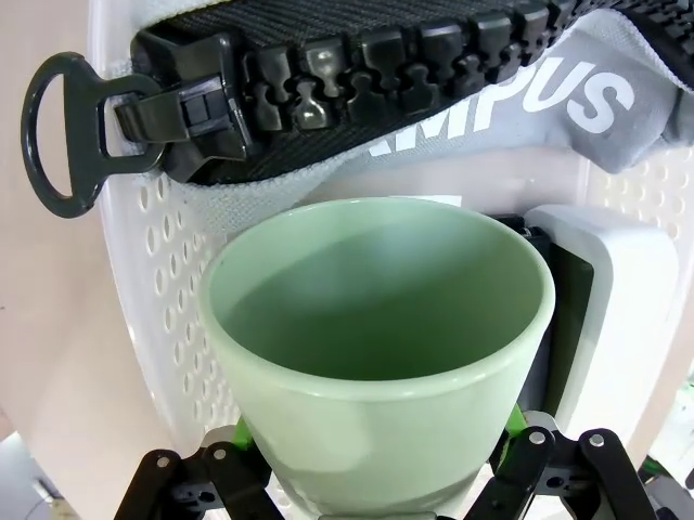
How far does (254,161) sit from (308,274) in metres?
0.059

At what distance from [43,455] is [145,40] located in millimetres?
284

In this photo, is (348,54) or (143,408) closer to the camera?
(348,54)

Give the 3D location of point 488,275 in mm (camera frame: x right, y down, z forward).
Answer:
(40, 3, 107)

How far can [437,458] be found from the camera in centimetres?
7.3

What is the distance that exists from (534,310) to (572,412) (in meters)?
0.104

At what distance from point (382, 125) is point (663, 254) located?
0.145 meters

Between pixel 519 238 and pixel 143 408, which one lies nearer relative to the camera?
pixel 519 238

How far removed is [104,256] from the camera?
15.7cm

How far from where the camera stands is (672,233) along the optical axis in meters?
0.133

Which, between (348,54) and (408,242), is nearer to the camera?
(348,54)

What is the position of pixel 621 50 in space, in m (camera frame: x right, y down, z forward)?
(0.082, -0.065, 0.084)

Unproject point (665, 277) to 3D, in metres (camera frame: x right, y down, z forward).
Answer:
(0.136, 0.005, 0.130)

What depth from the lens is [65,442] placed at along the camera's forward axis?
19.1 cm

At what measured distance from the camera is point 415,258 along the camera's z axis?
0.404 ft

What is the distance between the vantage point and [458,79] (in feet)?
0.180

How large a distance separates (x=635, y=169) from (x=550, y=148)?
0.046 meters

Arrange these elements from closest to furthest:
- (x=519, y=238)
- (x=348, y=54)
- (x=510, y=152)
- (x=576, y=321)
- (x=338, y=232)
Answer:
(x=348, y=54)
(x=519, y=238)
(x=338, y=232)
(x=576, y=321)
(x=510, y=152)

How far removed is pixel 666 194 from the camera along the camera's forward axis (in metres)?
0.133

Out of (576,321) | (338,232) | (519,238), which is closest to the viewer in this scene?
(519,238)

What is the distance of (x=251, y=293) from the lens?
0.104 m

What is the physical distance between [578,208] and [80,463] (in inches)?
13.27

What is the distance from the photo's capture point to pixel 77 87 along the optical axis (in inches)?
2.71
